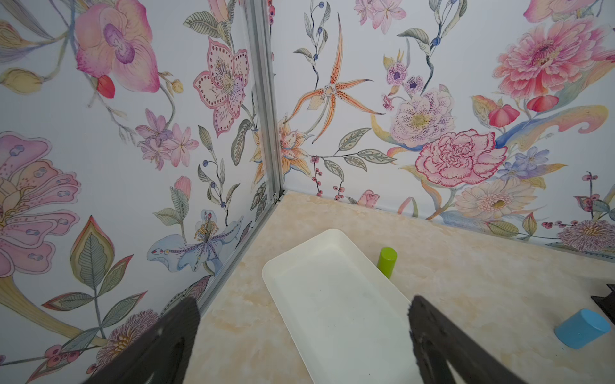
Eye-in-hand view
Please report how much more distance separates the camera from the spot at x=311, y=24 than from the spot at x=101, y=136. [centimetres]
18.9
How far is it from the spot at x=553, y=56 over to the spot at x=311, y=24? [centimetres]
41.0
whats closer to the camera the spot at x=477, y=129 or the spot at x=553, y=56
spot at x=553, y=56
